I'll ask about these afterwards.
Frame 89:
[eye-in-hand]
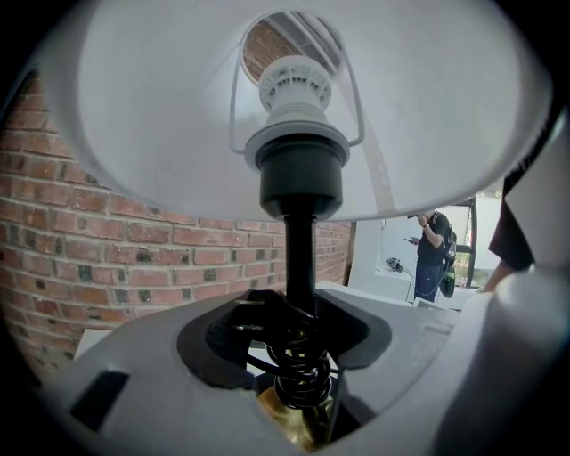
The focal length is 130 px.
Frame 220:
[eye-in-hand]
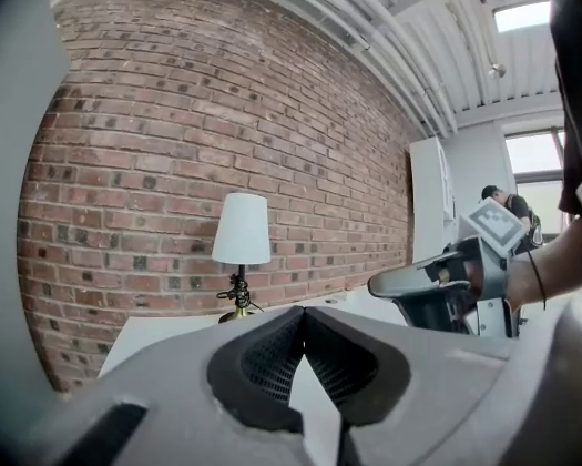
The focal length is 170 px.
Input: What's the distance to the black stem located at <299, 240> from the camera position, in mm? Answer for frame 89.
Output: In camera coordinates, the black stem located at <299, 240> has a depth of 87 millimetres.
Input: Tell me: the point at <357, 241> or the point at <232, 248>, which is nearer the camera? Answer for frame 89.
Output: Looking at the point at <357, 241> and the point at <232, 248>, what sits nearer the lens is the point at <232, 248>.
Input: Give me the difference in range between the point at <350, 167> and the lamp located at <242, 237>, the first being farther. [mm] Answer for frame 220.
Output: The distance from the camera to the point at <350, 167> exceeds that to the lamp located at <242, 237> by 457 millimetres.
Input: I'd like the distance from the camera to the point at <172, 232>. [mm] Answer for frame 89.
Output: Relative to the camera, the point at <172, 232> sits at a depth of 295 millimetres.
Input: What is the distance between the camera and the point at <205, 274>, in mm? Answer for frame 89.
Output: The point at <205, 274> lies at roughly 366 millimetres from the camera.
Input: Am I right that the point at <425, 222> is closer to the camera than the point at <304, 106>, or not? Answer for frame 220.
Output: no
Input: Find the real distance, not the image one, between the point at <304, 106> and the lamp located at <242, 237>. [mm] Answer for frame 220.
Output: The direct distance between the point at <304, 106> and the lamp located at <242, 237> works out to 695 millimetres.
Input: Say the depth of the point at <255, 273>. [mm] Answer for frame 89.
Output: The point at <255, 273> is at a depth of 508 millimetres.
